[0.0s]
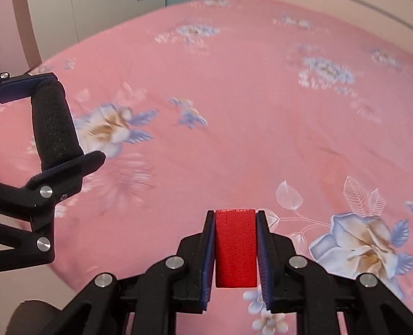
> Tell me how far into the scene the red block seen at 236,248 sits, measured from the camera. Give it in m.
Somewhere near 0.109 metres.
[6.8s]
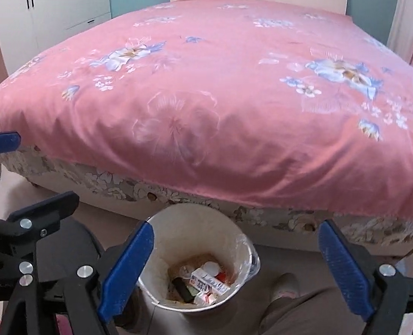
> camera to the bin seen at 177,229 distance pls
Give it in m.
Roughly 0.577 metres from the viewpoint.
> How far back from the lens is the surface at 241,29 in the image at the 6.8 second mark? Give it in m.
Close to 0.778 metres.
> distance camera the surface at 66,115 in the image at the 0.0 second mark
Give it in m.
0.137 metres or so.
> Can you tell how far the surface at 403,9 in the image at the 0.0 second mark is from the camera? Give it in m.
I'd estimate 0.961 metres.
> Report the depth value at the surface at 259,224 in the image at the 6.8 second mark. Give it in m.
The camera is 0.498 metres from the surface at 259,224 in the image at the 6.8 second mark.
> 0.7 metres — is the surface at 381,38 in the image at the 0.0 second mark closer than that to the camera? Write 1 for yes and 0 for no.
0
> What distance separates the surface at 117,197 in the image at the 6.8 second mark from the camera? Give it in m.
Looks like 0.558 metres.
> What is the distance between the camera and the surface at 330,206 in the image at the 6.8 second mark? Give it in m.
0.361 metres, roughly.
